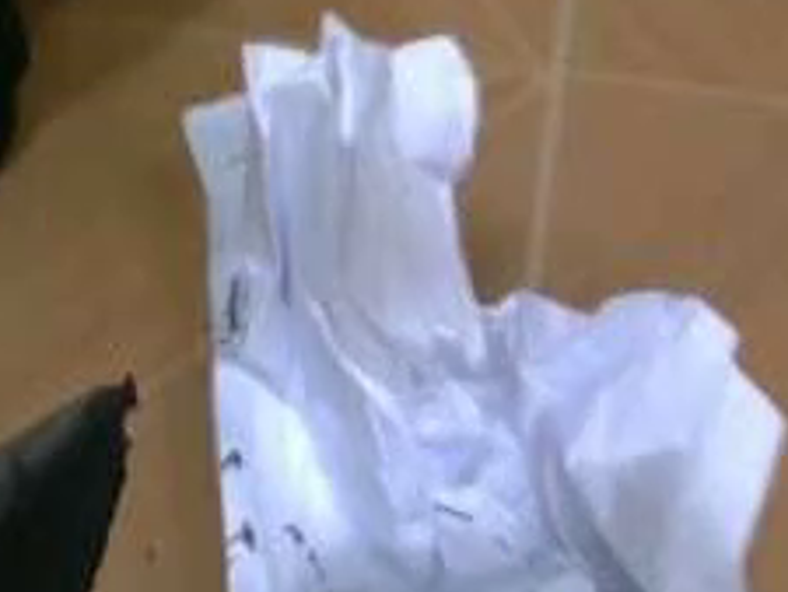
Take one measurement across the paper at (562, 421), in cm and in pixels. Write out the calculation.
Physical span ≈ 12.6 cm
Endpoints: (220, 449), (771, 404)
Span in pixels = sqrt((771 - 220)^2 + (449 - 404)^2) = 553 px
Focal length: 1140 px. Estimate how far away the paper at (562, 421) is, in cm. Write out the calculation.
Depth = focal length * physical span / span in pixels = 1140 * 12.6 / 553 = 26.0 cm
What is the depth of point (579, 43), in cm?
31.9
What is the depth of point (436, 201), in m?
0.21
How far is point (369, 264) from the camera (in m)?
0.22
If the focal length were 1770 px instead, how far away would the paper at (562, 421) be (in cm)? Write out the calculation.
Depth = focal length * physical span / span in pixels = 1770 * 12.6 / 553 = 40.3 cm
